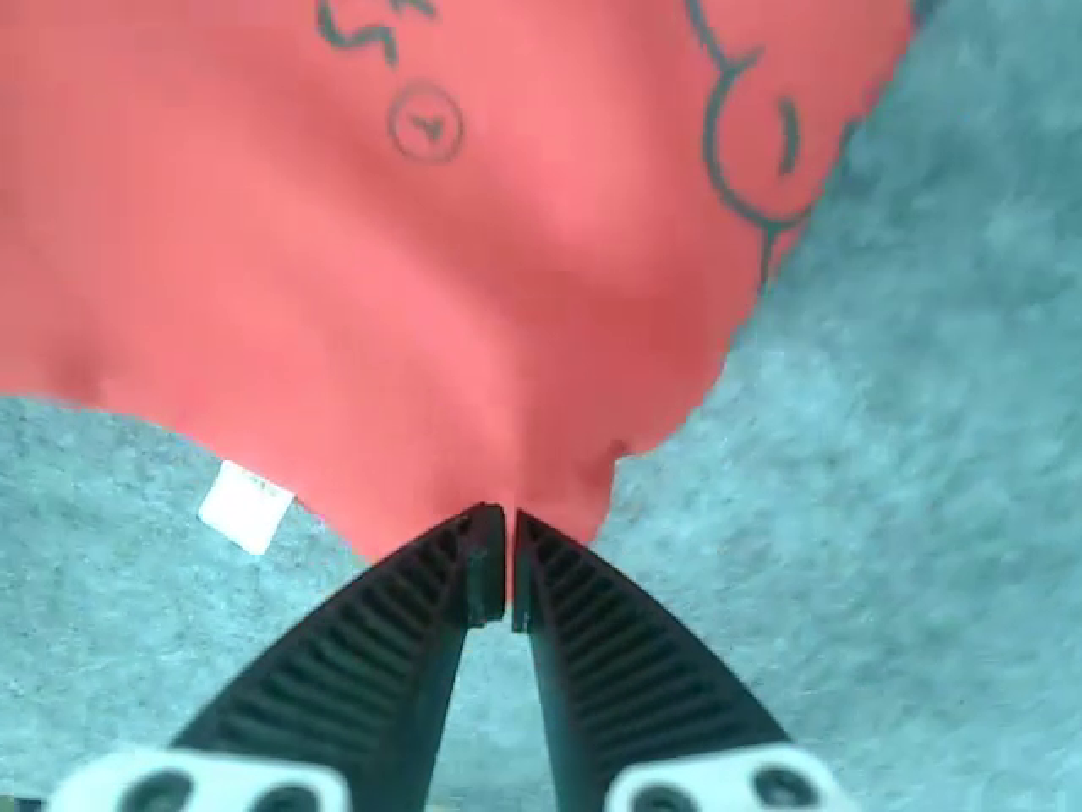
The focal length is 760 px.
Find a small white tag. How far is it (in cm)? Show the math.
Pixel: (247, 504)
Edge pixels: (207, 491), (277, 526)
Size in the image = √((277 - 207)² + (526 - 491)²) = 78 px
Real size ≈ 1.9 cm
Depth = focal length · real size / size in the image = 760 · 1.9 / 78 = 18.5 cm
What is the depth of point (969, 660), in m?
0.208
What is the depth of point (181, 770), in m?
0.072
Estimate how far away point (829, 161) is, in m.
0.140
